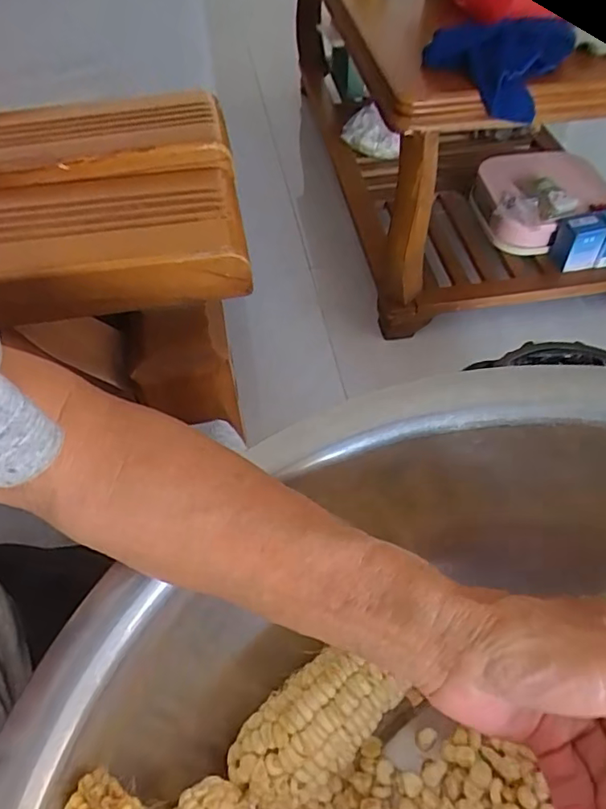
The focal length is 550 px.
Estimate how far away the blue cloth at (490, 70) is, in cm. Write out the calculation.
Opposite edges: (422, 51), (573, 51)
Physical size ≈ 18.4 cm
Apparent size = 573 - 422 = 151 px
Depth = focal length · physical size / apparent size = 550 · 18.4 / 151 = 67.0 cm
